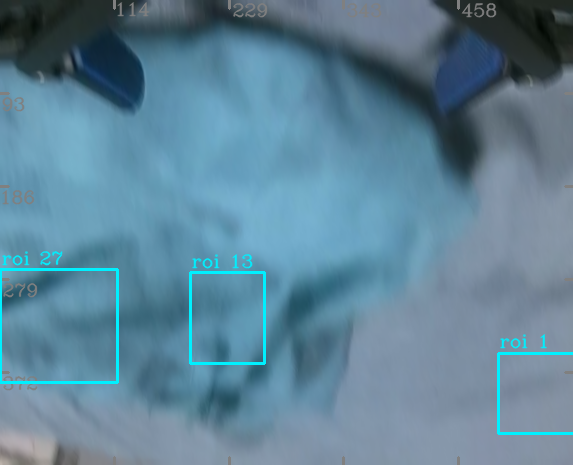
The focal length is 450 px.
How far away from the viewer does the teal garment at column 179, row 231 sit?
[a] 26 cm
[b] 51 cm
[a]
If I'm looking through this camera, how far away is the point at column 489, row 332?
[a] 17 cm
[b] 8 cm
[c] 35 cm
[c]
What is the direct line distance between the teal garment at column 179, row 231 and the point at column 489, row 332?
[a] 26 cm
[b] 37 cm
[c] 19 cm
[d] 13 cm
[a]
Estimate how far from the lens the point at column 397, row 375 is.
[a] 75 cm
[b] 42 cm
[b]
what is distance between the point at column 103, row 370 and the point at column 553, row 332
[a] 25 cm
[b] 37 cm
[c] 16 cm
[b]
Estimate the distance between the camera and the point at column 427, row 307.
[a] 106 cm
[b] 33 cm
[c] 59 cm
[b]
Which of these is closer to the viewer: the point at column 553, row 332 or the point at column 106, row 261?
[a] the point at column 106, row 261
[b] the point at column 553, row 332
[a]
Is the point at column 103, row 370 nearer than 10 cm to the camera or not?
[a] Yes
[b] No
[b]
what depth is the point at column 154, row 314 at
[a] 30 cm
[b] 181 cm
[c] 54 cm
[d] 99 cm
[a]
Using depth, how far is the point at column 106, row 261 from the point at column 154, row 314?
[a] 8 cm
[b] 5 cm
[b]
